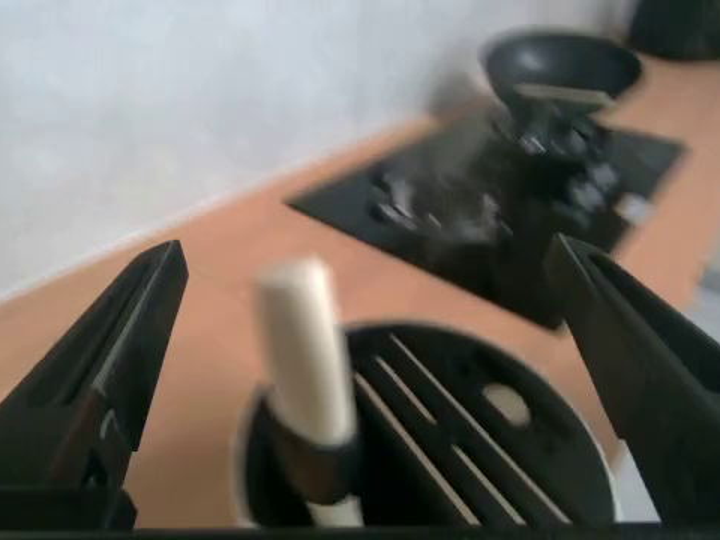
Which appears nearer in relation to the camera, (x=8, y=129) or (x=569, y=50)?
(x=8, y=129)

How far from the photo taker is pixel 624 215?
68.9 centimetres

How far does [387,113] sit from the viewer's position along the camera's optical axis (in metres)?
0.858

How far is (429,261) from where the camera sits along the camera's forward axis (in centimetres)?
56.8

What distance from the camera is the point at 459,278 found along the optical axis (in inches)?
21.65

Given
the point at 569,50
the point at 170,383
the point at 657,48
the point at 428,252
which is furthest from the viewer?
the point at 657,48

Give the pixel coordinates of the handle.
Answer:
(308,353)

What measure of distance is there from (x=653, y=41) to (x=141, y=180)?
1.335 meters

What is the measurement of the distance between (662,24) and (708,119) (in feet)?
1.410

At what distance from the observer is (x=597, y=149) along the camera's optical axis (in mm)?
815

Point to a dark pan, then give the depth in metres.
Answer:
[561, 63], 0.979 metres

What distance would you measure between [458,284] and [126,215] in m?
0.422

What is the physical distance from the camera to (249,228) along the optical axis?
636 millimetres

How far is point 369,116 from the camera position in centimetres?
83.7

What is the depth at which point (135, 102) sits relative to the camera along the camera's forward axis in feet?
1.824

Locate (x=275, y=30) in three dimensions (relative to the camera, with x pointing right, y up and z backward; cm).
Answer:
(-11.4, 32.1, -64.8)

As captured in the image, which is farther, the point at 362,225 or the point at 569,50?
the point at 569,50

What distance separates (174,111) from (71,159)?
136 mm

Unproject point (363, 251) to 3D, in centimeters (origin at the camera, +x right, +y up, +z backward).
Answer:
(0.4, 2.2, -58.7)
